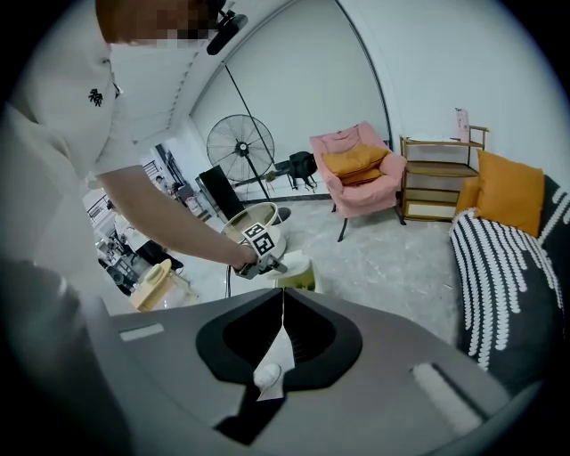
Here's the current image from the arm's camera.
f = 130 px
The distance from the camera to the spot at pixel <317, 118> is 135.8 cm.
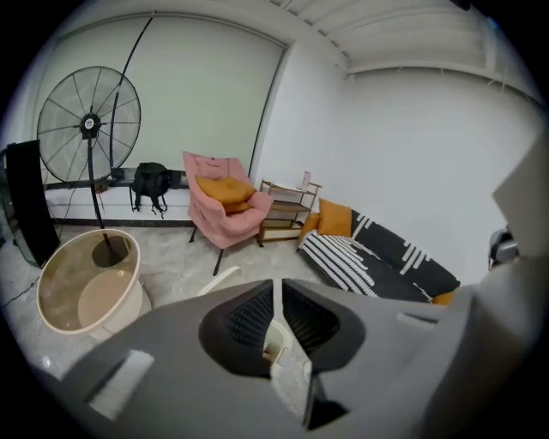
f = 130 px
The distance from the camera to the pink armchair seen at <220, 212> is 74.6 cm.
